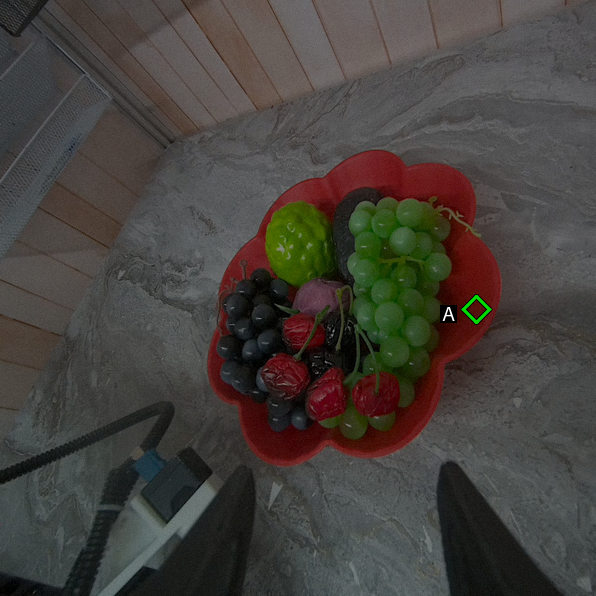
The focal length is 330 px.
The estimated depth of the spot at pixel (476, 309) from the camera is 21 centimeters.
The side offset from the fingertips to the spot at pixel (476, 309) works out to 9 centimeters right.
